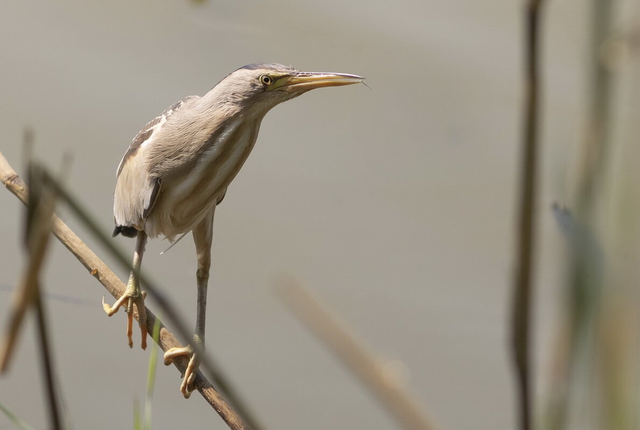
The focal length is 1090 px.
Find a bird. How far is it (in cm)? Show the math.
Pixel: (197, 175)
Opposite edges: (128, 339), (256, 63)
Size in the image = √((256 - 128)² + (339 - 63)²) = 304 px
Physical size ≈ 22.0 cm
Depth = focal length × physical size / size in the image = 1090 × 22.0 / 304 = 78.9 cm
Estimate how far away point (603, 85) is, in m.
0.386
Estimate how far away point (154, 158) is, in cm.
79.1
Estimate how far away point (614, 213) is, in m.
0.397
